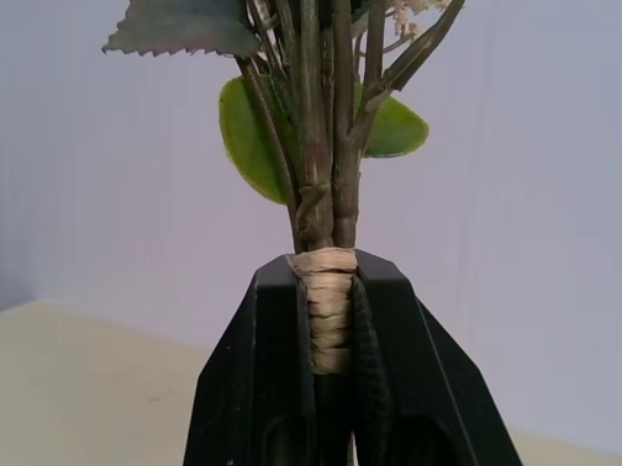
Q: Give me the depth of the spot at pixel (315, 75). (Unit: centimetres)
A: approximately 9.1 cm
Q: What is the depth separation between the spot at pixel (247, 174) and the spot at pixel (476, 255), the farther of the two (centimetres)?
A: approximately 44.6 cm
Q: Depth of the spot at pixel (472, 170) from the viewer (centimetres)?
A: approximately 53.4 cm
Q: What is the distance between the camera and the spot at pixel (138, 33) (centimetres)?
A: approximately 9.6 cm
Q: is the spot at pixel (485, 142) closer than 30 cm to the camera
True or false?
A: false
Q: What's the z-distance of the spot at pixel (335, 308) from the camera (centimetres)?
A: approximately 8.1 cm
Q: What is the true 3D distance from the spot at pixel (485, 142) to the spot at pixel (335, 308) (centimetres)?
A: approximately 49.2 cm
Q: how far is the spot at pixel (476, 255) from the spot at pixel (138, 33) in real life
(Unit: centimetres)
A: approximately 50.4 cm
